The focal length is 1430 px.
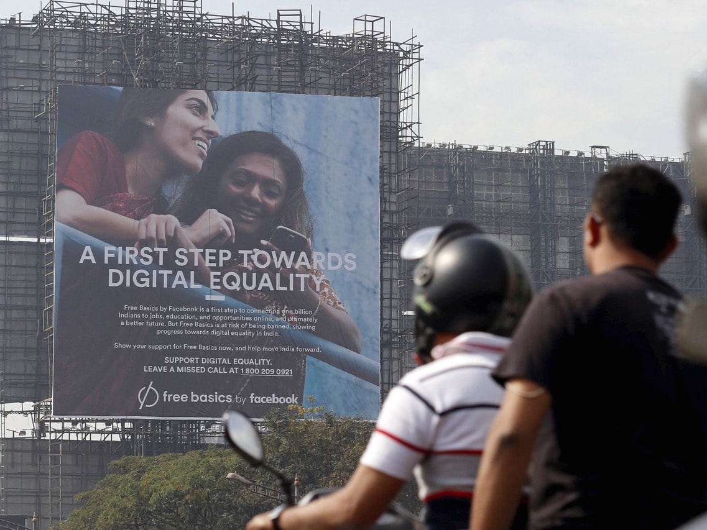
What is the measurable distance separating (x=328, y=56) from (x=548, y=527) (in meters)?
55.4

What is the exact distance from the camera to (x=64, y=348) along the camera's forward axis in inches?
1773

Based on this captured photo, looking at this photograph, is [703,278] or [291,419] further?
[703,278]

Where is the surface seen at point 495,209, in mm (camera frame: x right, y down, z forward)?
(6996, -2749, 70148)

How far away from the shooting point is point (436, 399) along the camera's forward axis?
2532mm

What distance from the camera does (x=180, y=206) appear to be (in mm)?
46628

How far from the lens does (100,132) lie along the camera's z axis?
156ft

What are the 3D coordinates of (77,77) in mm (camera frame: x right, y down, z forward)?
(-11196, -7591, 58004)

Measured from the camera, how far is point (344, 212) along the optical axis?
46909 mm

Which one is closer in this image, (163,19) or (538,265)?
(163,19)

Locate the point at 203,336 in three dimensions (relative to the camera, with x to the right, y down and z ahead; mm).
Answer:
(-4838, 2299, 45967)

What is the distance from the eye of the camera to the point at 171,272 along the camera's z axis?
46192mm

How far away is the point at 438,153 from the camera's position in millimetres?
72101

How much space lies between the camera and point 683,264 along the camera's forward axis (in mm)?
72590

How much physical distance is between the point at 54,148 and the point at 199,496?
19.3 m

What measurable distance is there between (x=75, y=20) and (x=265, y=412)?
70.8ft

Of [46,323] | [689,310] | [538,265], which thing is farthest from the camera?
[538,265]

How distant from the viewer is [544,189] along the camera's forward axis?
70696 mm

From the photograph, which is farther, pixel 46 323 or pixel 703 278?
pixel 703 278

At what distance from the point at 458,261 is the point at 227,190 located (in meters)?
43.7

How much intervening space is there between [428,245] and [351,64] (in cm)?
5439

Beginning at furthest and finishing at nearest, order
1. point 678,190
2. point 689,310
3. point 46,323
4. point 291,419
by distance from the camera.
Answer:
point 46,323 > point 291,419 > point 678,190 > point 689,310

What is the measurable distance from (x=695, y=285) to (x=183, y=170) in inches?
1331
